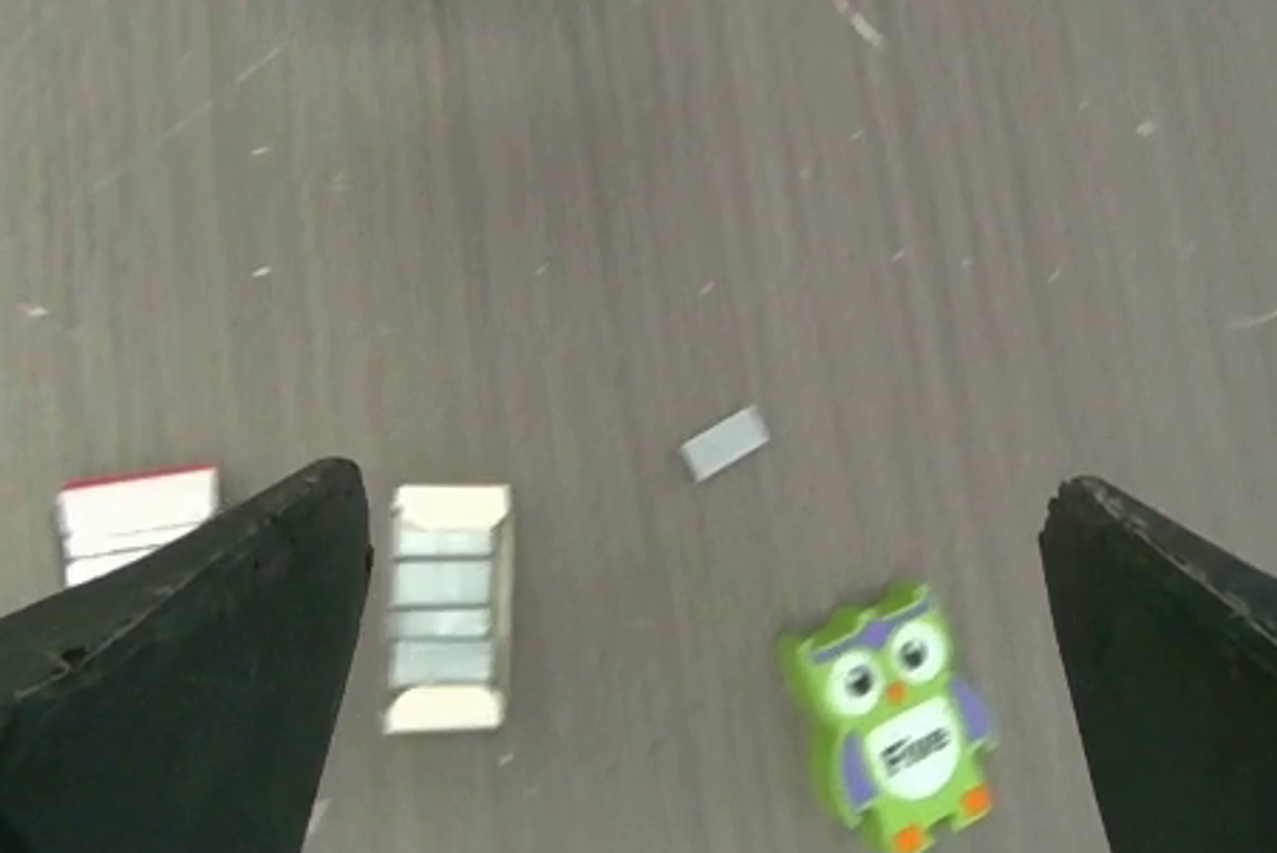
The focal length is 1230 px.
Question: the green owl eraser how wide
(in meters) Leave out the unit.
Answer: 0.05

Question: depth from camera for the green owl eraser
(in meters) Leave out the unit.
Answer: 0.36

